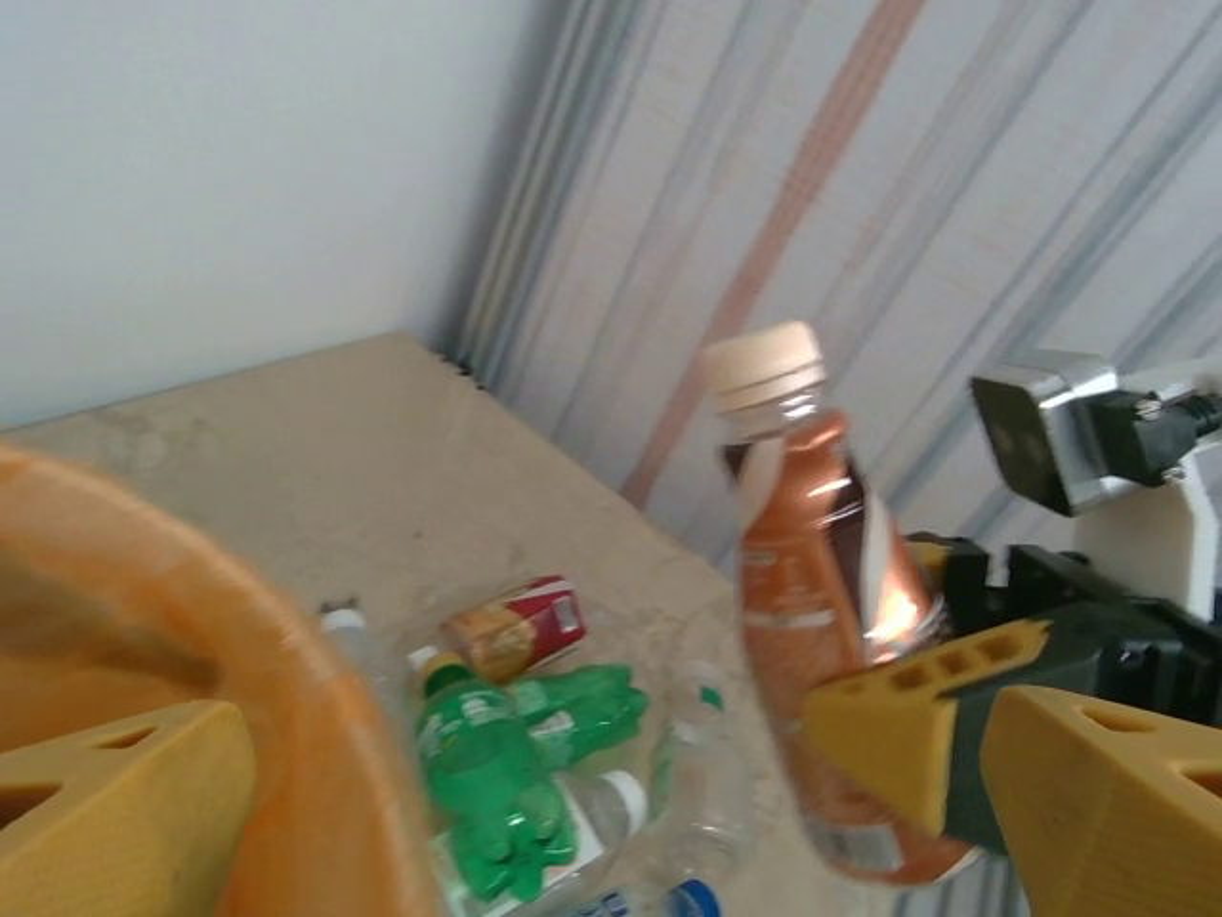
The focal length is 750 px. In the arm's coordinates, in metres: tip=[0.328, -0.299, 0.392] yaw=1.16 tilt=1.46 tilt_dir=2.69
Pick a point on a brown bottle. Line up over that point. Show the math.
Brown bottle: pixel (821, 574)
Going straight down, the gripper lands: below the picture
Offset right in the picture: about 0.076 m
Offset up in the picture: about 0.094 m
Picture right, in the arm's axes = (cos(yaw), sin(yaw)) = (cos(1.16), sin(1.16)) = (0.399, 0.917)
Picture up, in the arm's axes = (-sin(yaw), cos(yaw)) = (-0.917, 0.399)
Move = offset right * picture right + offset up * picture up = 0.076 * (0.399, 0.917) + 0.094 * (-0.917, 0.399) = (-0.056, 0.107) m
Target = tip + move = (0.328, -0.299) + (-0.056, 0.107) = (0.272, -0.192) m
Length of the move = sqrt((-0.056)^2 + 0.107^2) = 0.121 m
Lined up before moving (within 0.02 m)? 0.121 >= 0.02, so no
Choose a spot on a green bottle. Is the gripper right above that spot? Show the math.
Green bottle: pixel (497, 755)
Going straight down, the gripper lands: below the picture
Offset right in the picture: about 0.043 m
Offset up in the picture: about 0.184 m
Picture right, in the arm's axes = (cos(yaw), sin(yaw)) = (cos(1.16), sin(1.16)) = (0.399, 0.917)
Picture up, in the arm's axes = (-sin(yaw), cos(yaw)) = (-0.917, 0.399)
Move = offset right * picture right + offset up * picture up = 0.043 * (0.399, 0.917) + 0.184 * (-0.917, 0.399) = (-0.152, 0.113) m
Target = tip + move = (0.328, -0.299) + (-0.152, 0.113) = (0.176, -0.186) m
Length of the move = sqrt((-0.152)^2 + 0.113^2) = 0.189 m
Lined up (within 0.02 m)? 0.189 >= 0.02, so no
